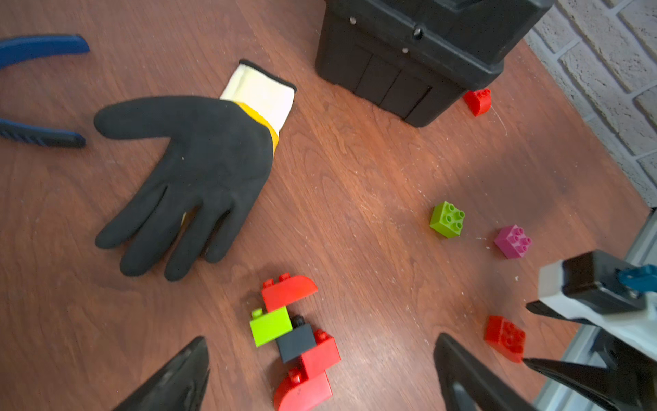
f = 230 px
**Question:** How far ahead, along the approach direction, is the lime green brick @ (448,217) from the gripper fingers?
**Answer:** I'd say 19.6 centimetres.

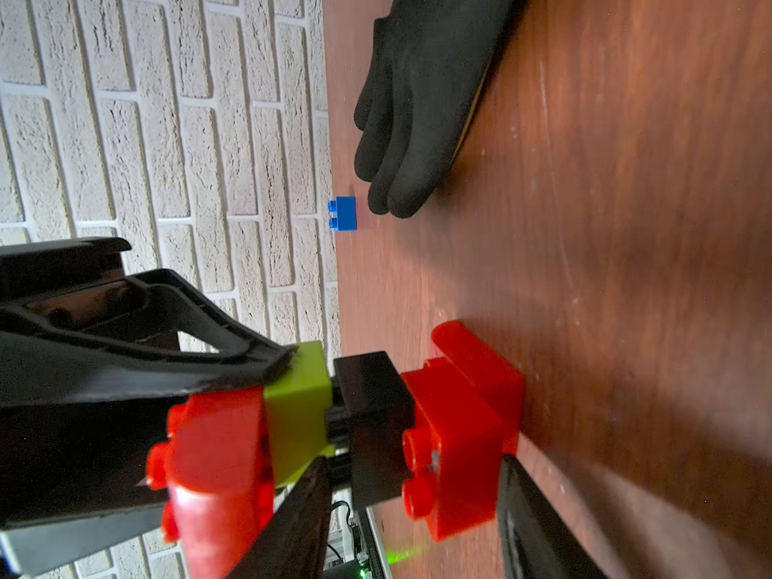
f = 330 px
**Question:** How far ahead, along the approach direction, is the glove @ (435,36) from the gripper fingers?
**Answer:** I'd say 5.7 centimetres.

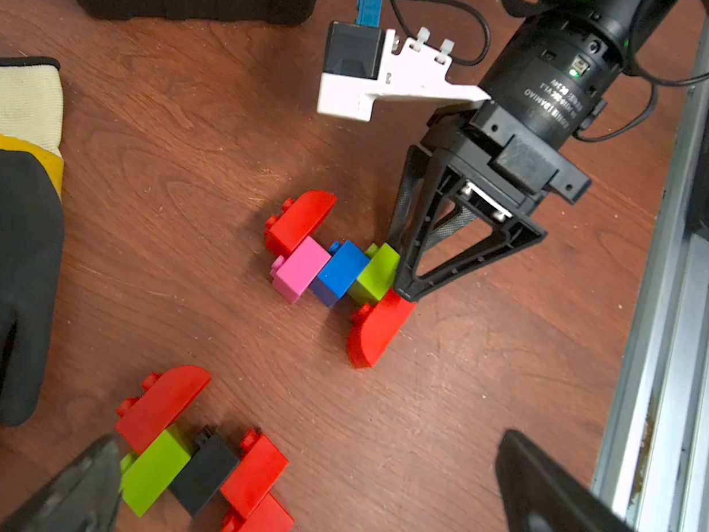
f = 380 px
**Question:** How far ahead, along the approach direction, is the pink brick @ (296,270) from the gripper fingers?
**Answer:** I'd say 13.7 centimetres.

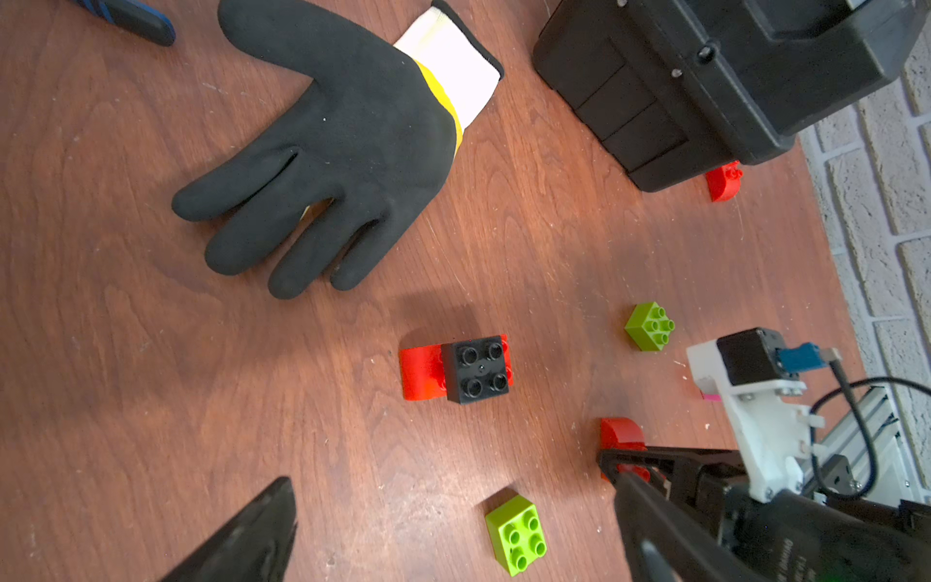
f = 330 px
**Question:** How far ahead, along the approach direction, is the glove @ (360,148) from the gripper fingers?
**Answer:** I'd say 17.5 centimetres.

